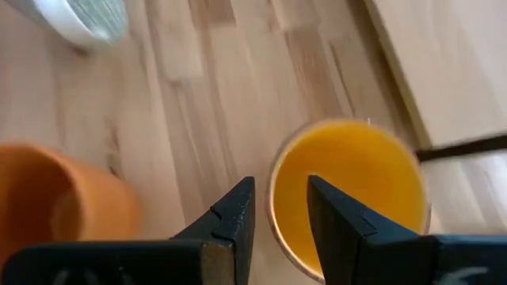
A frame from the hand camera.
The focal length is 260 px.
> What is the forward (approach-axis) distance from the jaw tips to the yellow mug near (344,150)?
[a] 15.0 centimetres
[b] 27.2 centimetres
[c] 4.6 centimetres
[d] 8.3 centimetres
c
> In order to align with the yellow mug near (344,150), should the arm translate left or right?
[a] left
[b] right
b
